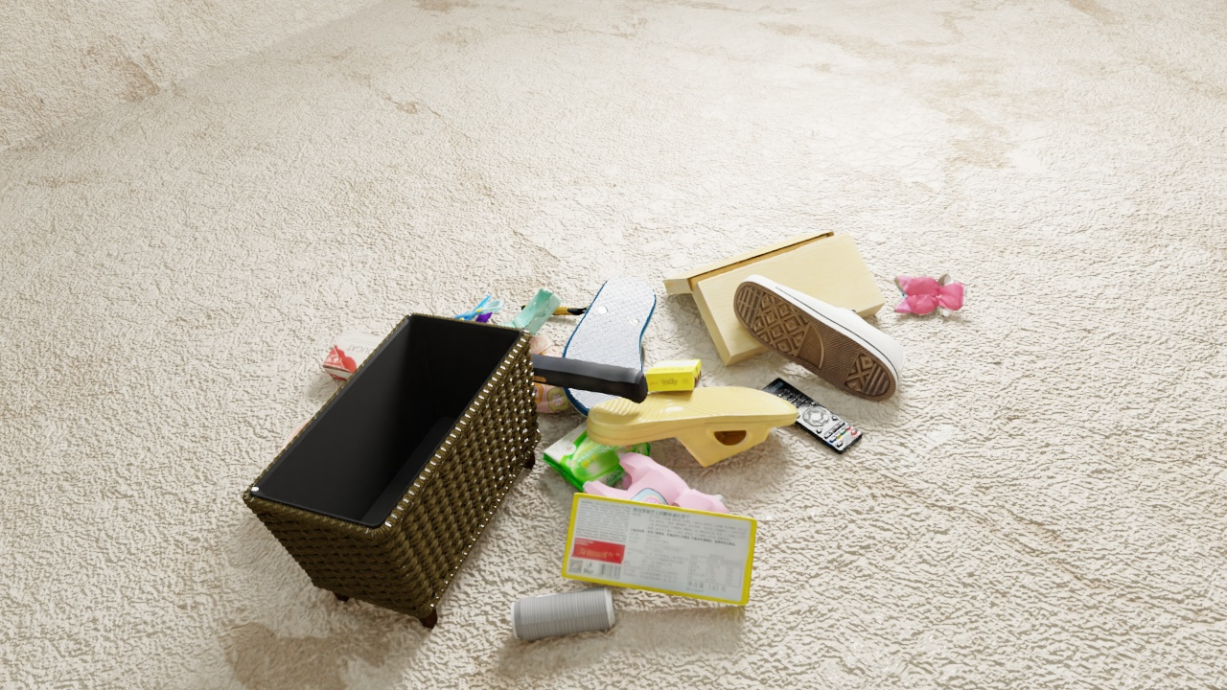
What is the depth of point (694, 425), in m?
1.058
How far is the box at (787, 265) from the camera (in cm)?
131.4
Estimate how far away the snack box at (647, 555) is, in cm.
94.6
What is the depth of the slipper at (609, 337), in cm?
123.3
